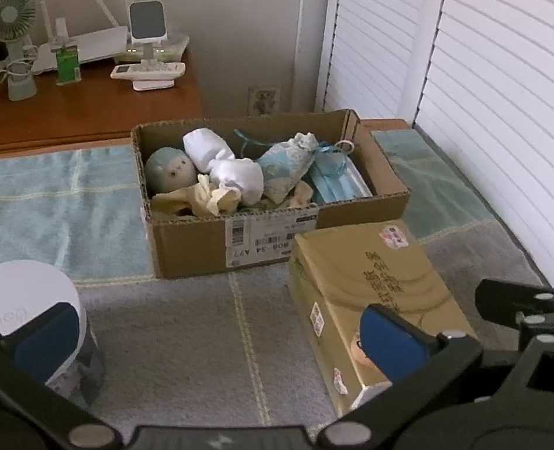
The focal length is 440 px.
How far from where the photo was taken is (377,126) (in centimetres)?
57.6

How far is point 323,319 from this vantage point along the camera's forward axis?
0.287 metres

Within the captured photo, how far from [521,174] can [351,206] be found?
0.233 metres

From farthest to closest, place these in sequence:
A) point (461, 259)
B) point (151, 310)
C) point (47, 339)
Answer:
point (461, 259) > point (151, 310) > point (47, 339)

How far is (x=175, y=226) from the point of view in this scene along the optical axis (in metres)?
0.309

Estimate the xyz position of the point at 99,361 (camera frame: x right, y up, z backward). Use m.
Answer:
(-0.119, -0.096, -0.273)

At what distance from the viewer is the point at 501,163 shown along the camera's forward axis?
463 millimetres

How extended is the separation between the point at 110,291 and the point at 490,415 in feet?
1.065

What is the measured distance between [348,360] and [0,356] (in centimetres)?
21.1

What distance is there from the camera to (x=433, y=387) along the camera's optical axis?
7.6 centimetres

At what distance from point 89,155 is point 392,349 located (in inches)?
17.46

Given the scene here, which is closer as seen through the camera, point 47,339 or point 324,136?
point 47,339

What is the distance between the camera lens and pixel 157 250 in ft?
1.053

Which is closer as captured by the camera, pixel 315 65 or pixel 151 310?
pixel 151 310

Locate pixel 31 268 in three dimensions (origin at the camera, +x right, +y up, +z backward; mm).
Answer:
(-162, -31, -258)

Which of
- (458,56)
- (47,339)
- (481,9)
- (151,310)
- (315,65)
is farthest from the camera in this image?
(315,65)

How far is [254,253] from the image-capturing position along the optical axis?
35.6cm

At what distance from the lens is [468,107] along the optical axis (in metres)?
0.504

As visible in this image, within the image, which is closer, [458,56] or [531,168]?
[531,168]

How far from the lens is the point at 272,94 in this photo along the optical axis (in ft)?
3.616

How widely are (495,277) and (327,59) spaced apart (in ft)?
2.511

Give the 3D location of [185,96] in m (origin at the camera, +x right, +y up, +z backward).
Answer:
(-0.156, 0.221, -0.720)

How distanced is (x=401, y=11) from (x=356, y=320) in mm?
593
